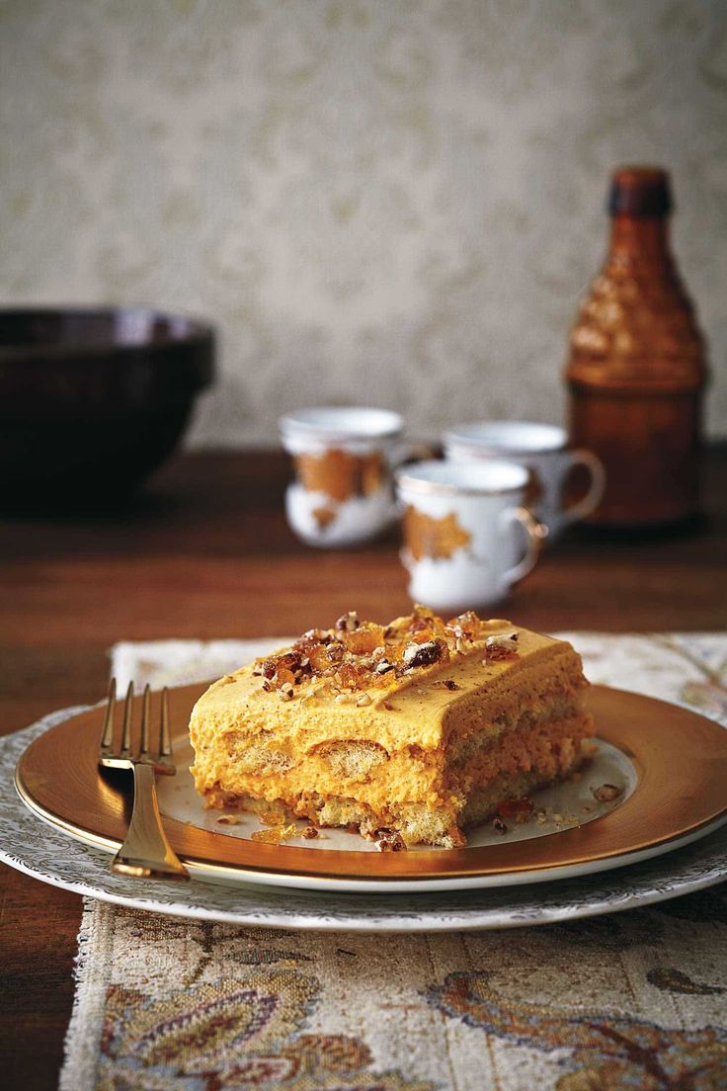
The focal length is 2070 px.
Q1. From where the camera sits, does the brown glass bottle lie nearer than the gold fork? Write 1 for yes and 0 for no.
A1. 0

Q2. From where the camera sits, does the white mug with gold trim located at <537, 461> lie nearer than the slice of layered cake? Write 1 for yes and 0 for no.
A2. 0

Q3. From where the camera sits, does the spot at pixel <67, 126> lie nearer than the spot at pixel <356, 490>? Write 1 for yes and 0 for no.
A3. 0

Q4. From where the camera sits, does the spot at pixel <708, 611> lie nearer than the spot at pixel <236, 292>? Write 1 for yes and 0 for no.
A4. 1

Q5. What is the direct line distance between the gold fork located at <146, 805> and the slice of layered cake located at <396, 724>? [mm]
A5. Approximately 80 millimeters.

